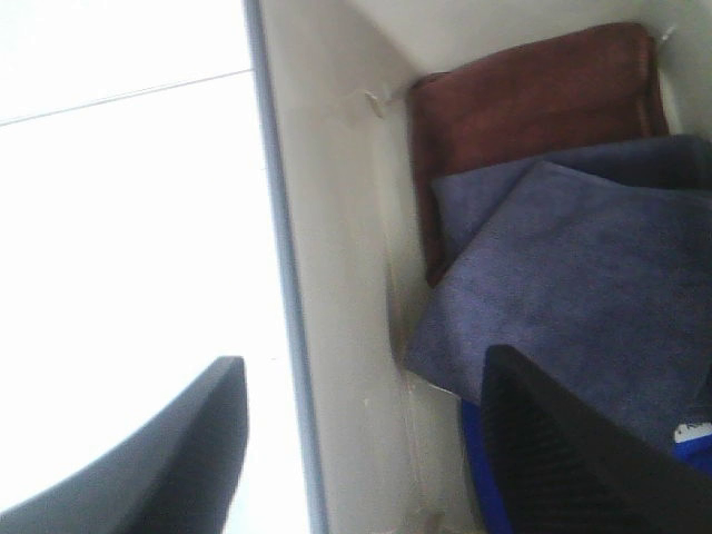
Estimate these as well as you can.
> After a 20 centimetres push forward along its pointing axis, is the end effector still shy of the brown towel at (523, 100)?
yes
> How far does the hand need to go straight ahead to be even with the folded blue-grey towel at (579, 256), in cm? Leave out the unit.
21.0
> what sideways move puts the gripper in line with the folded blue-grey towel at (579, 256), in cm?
right by 13.9
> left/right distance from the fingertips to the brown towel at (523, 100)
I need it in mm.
right by 121
